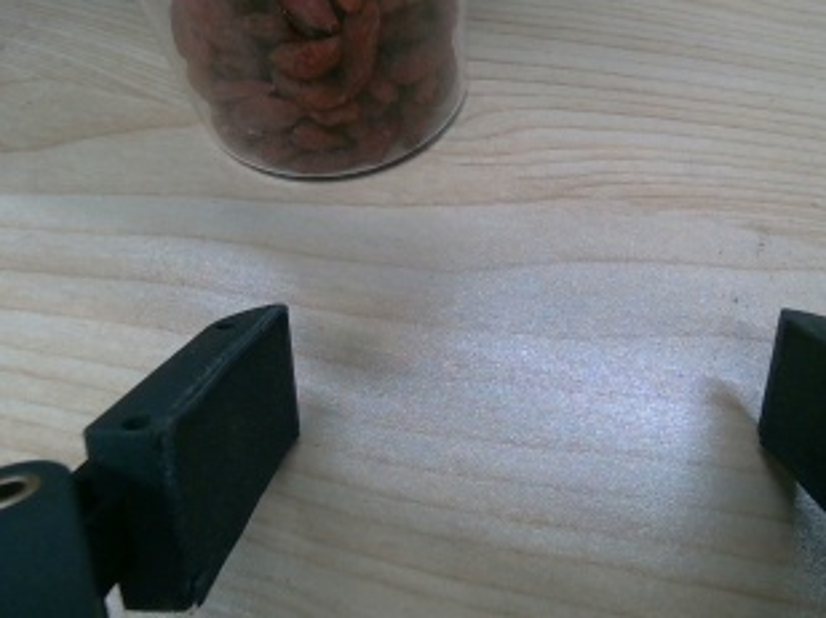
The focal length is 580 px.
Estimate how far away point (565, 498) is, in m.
0.096
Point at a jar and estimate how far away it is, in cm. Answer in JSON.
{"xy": [314, 57], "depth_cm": 10.2}
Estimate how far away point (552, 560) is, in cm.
9.1
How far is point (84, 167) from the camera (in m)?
0.128
